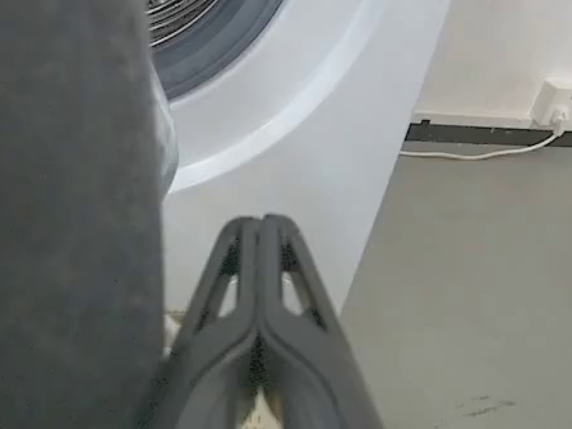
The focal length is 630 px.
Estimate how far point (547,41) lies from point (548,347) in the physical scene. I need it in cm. Approx. 65.6 centimetres
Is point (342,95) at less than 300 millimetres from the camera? No
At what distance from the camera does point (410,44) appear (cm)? Approx. 52.1 centimetres
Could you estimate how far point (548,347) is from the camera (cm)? Approx. 87.1 centimetres
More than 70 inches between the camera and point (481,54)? No
